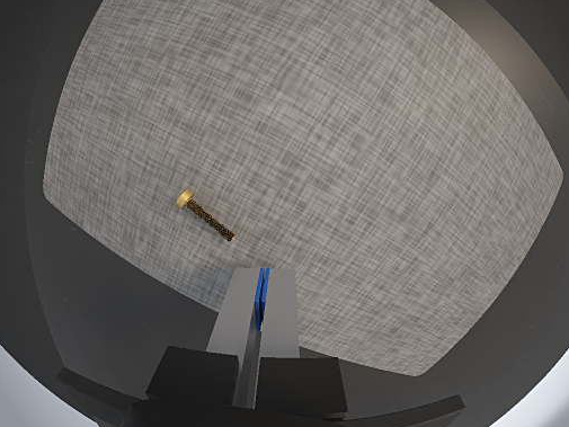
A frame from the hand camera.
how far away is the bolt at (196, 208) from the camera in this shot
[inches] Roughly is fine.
5 inches

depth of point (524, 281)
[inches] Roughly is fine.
6 inches

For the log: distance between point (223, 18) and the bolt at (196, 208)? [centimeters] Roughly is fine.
11 centimeters

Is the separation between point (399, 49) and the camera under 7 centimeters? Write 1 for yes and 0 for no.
0

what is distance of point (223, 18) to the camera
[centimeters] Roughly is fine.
10 centimeters

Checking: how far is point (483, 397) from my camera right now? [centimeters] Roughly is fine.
23 centimeters

